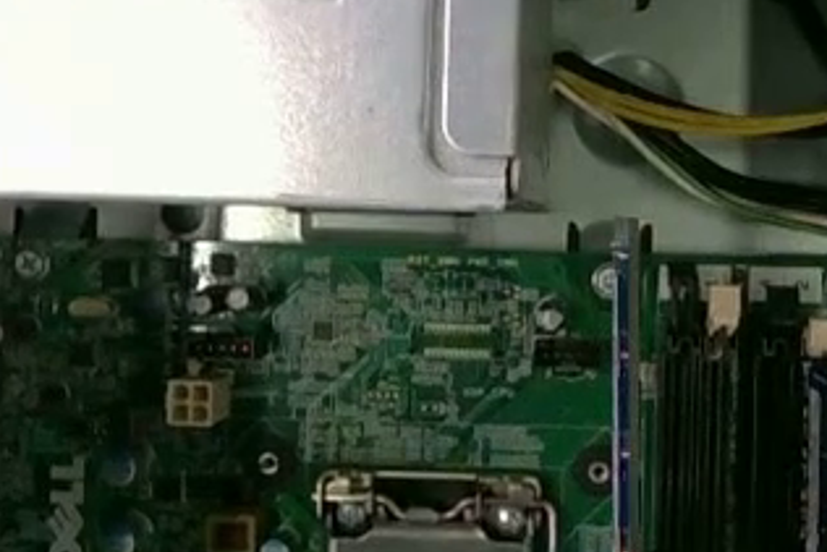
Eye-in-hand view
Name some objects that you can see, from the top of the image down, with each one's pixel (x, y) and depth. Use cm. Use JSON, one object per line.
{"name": "white plastic connector", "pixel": [723, 302], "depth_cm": 22.4}
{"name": "white plastic connector", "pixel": [202, 401], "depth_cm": 22.4}

